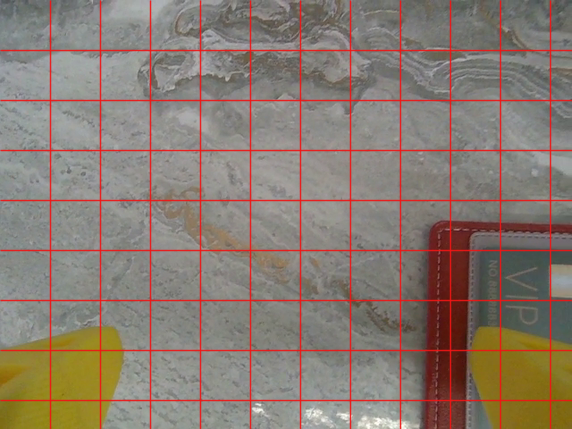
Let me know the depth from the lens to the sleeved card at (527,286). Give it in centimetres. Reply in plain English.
The estimated depth of the sleeved card at (527,286) from the camera is 12.0 cm.
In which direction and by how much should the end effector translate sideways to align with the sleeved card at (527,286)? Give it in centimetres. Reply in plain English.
For the fingers to line up with the sleeved card at (527,286), the hand should shift 8.0 cm right.
